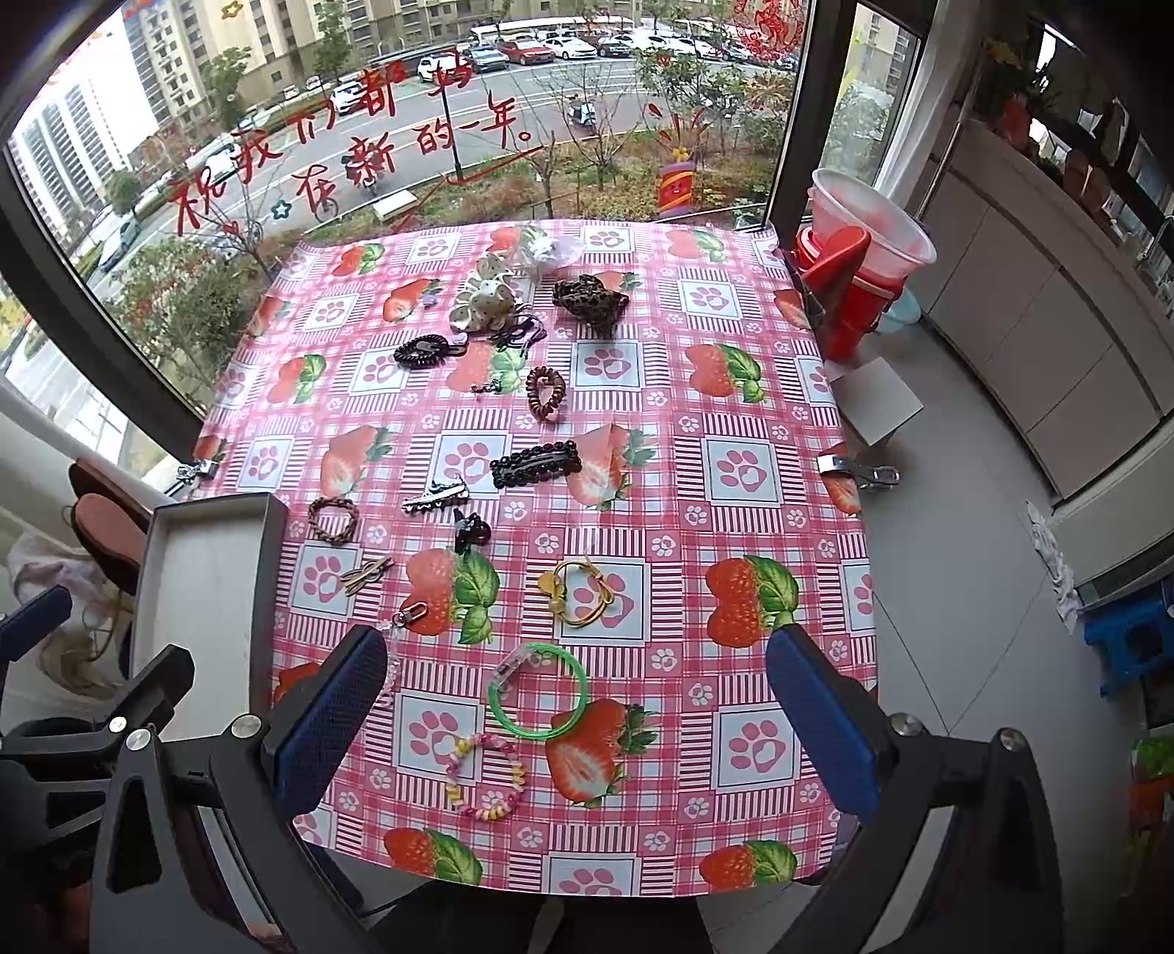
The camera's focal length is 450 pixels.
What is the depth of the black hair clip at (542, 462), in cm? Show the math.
Real size ≈ 8.0 cm
Edges: (492, 474), (578, 454)
Size in the image = √((578 − 492)² + (474 − 454)²) = 88 px
Distance = focal length × real size / size in the image = 450 × 8.0 / 88 = 40.9 cm
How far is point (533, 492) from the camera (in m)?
0.40
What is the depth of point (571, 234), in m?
0.57
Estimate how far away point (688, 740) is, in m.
0.30
